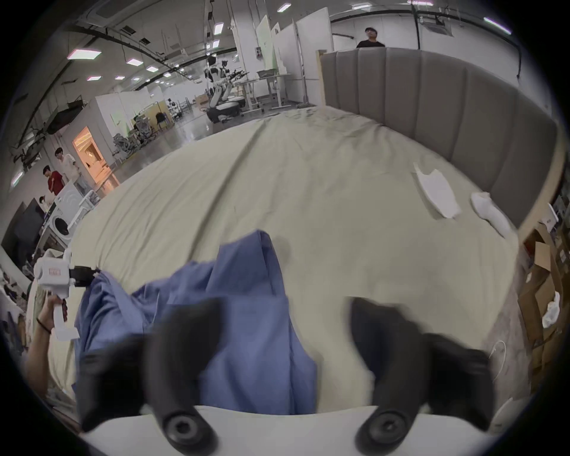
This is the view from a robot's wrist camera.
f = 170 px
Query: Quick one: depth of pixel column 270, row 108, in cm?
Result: Maybe 305.6 centimeters.
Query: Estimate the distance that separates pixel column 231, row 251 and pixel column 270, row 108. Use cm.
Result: About 387.5 centimeters.
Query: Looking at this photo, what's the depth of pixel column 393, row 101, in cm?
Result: Around 42.9 centimeters.
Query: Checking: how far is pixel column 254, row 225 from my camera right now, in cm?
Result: Pixel column 254, row 225 sits about 28.8 centimeters away.
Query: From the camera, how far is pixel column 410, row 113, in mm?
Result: About 394 millimeters.
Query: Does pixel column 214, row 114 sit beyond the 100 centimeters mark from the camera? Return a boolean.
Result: True
